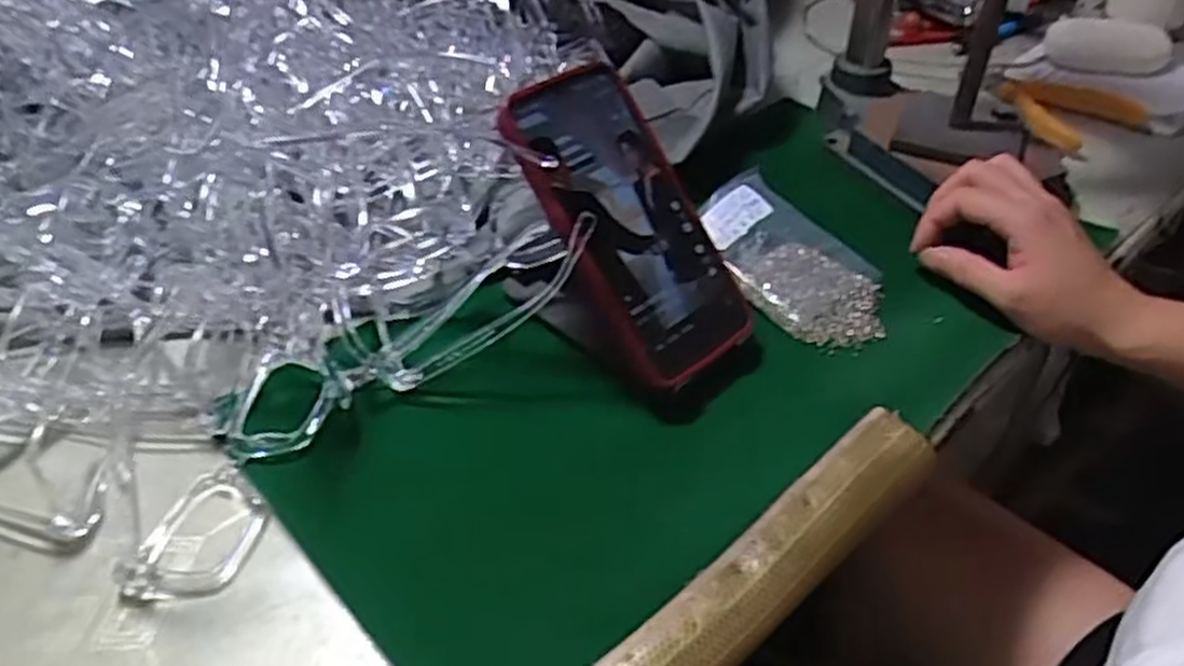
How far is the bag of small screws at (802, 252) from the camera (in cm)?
52.3
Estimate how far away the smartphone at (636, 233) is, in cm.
44.5
